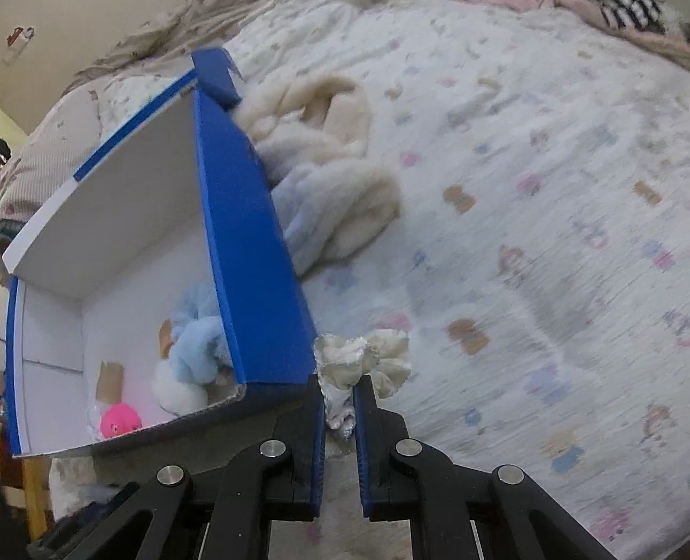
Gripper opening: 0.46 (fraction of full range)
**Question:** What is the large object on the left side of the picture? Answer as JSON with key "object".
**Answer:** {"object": "open box"}

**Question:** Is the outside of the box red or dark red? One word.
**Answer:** Blue

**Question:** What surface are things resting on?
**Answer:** A bed with a patterned sheet

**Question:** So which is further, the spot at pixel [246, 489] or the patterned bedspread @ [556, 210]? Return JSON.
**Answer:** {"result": "patterned bedspread @ [556, 210]"}

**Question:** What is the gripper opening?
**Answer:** The gripper opening is 0.46 of its full range.

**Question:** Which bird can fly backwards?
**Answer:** The hummingbird

